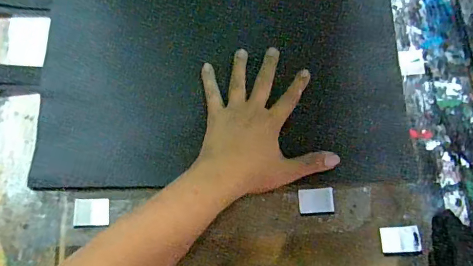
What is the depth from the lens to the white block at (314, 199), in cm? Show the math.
Edges: (298, 201), (333, 201)
Physical size parallel to the image plane ≈ 4.1 cm
Size in pixels = 333 - 298 = 35 px
Focal length ≈ 390 px
Distance = focal length · physical size / size in pixels = 390 · 4.1 / 35 = 45.7 cm
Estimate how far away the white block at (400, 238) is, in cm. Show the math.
Edges: (380, 241), (420, 238)
Physical size parallel to the image plane ≈ 4.4 cm
Size in pixels = √((420 - 380)² + (241 - 238)²) = 40 px
Distance = focal length · physical size / size in pixels = 390 · 4.4 / 40 = 42.9 cm
